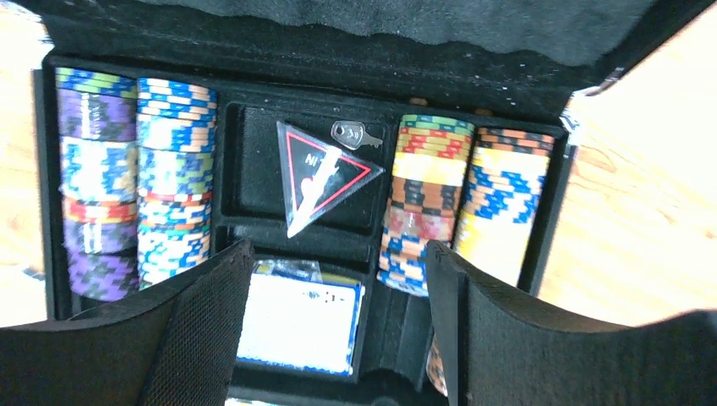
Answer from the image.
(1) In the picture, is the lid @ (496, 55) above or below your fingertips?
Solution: Above.
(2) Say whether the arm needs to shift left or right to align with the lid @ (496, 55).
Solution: Right.
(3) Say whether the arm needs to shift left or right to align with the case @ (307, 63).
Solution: Left.
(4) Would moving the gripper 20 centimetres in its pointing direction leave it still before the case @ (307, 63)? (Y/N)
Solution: N.
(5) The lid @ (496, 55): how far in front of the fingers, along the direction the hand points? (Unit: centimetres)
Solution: 9.1 centimetres.
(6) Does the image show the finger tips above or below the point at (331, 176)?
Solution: Below.
